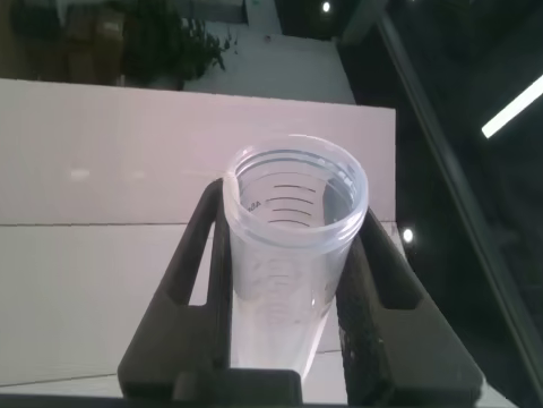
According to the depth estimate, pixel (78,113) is 103 centimeters from the camera.
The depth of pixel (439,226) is 366 centimeters.
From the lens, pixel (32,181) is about 97 centimeters away.
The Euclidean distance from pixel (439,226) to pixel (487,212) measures 42 centimeters.
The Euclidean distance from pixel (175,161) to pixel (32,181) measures 40 centimeters.
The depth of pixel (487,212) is 349 centimeters.
